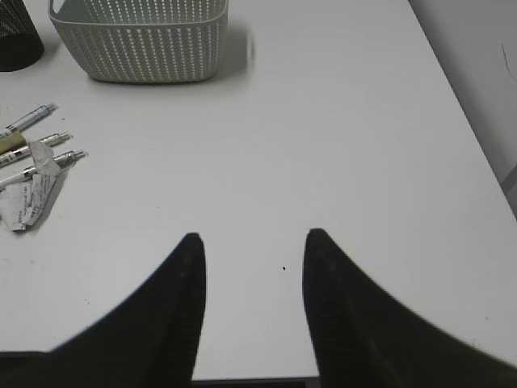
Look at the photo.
### so is the basket near (x=141, y=41) left of the tool tip or what
Yes

### Along the approach direction, how far must the gripper still advance to reach the pens near (x=20, y=152)?
Approx. 12.4 in

### With 6 in more along my pointing direction, would I still be short of the basket near (x=141, y=41)?
Yes

### What is the lateral distance, with direction, from the gripper tips to the pens near (x=20, y=152)?
Left by 9.9 in

### In the eye-in-hand camera, how far vertically is the basket near (x=141, y=41) from the gripper's approach line?
Up by 1.1 in

